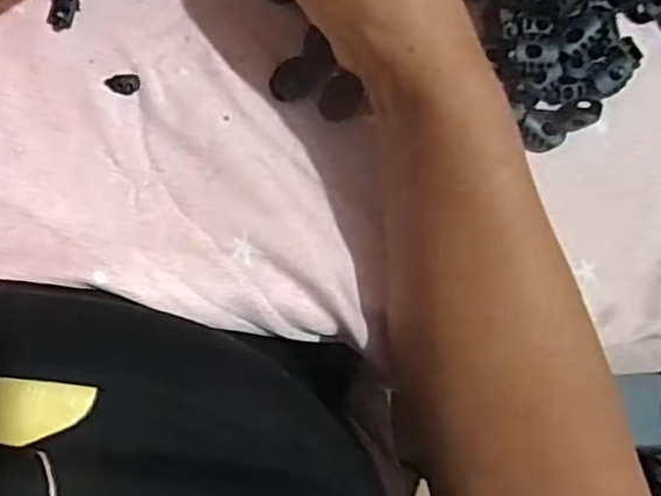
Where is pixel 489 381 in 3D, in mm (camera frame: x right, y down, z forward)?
(61, 53, 296)

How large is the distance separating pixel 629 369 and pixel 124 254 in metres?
0.269

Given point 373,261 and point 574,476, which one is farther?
point 373,261

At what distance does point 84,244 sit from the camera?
0.972ft

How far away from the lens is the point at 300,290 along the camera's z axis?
325 millimetres

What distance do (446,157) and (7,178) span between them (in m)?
0.183

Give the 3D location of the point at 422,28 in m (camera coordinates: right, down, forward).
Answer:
(0.031, -0.079, 0.272)

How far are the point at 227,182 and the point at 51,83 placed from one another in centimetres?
9.0

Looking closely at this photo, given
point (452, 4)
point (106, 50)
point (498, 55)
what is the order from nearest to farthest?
point (452, 4), point (106, 50), point (498, 55)

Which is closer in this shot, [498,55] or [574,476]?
[574,476]

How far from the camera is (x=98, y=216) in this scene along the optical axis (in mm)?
302

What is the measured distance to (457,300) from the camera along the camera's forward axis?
0.302 meters

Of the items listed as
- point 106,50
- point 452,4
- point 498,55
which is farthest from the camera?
point 498,55

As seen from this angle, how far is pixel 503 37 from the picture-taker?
13.97 inches

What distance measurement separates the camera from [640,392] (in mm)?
626

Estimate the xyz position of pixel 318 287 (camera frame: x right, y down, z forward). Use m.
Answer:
(-0.007, 0.018, 0.326)

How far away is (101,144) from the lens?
1.010ft

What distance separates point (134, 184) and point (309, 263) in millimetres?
87

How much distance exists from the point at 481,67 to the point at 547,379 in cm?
12.2

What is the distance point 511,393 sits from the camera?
0.963ft

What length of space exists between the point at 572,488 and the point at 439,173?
132 millimetres

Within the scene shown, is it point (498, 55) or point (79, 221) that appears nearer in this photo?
point (79, 221)

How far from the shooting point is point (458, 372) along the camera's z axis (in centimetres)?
30.3
